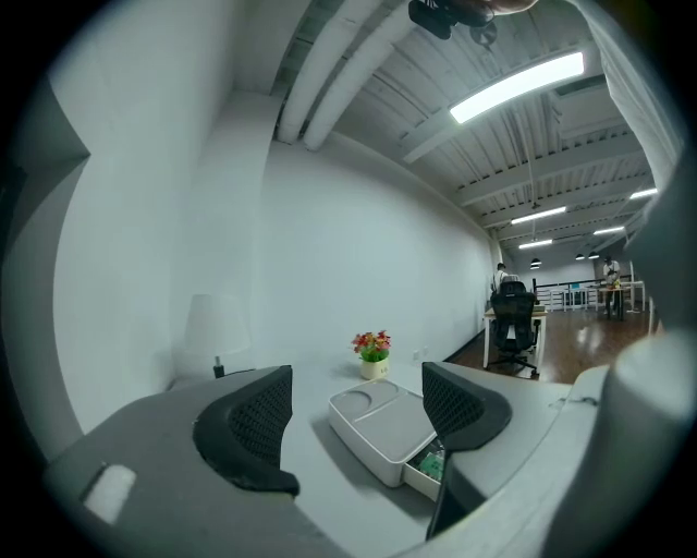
How far off is the box near 376,420 from whoever took this picture? No need to be exact. Answer: 29cm
From where this photo was taken, how far away is the spot at pixel 237,312? No need to be exact. Answer: 46cm
Is the spot at pixel 278,420 at a shallower depth than the spot at pixel 484,306? Answer: yes
Say the depth of the spot at pixel 306,386. No need to be exact. Answer: 58cm
Looking at this photo, what's the depth of the spot at pixel 291,303? No need to be exact. Answer: 103cm
Could you estimate how far the spot at pixel 382,154 is from the camera? No need to be exact. Answer: 153cm
